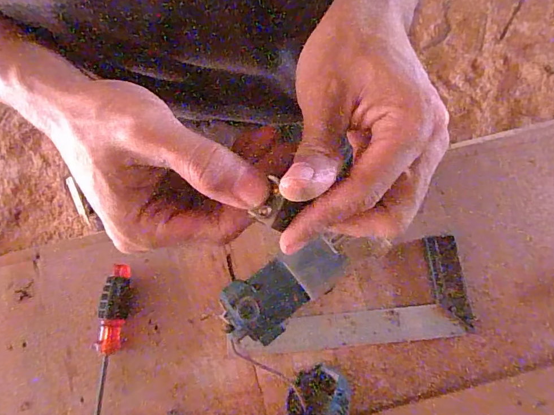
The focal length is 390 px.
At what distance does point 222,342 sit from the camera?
1.640 ft

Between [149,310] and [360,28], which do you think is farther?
[149,310]

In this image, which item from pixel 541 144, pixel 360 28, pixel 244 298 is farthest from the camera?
pixel 541 144

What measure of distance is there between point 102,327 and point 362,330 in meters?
0.32

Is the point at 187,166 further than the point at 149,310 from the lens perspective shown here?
No

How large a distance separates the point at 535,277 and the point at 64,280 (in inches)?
24.84

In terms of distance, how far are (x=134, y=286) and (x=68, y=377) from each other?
5.47 inches

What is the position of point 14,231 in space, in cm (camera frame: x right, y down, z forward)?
(-93.6, 8.4, 135.8)

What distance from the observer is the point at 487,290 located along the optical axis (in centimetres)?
52.7

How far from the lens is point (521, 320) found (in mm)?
521

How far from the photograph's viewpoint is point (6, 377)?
18.61 inches

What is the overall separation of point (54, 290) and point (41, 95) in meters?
0.41

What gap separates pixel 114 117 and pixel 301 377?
40.6cm

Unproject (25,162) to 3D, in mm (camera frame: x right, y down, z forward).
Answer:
(-937, -168, 1423)

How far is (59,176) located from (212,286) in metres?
1.11

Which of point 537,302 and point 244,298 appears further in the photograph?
point 537,302

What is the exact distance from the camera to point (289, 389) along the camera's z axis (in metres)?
0.47

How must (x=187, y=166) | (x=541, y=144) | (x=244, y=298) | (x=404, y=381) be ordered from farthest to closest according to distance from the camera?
(x=541, y=144)
(x=404, y=381)
(x=244, y=298)
(x=187, y=166)

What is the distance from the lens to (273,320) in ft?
1.48

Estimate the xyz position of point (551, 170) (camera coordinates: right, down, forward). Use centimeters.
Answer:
(39.9, -5.4, 59.3)

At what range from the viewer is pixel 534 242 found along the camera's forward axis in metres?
0.55

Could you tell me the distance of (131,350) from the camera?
47.9 centimetres

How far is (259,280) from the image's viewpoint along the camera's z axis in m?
0.45
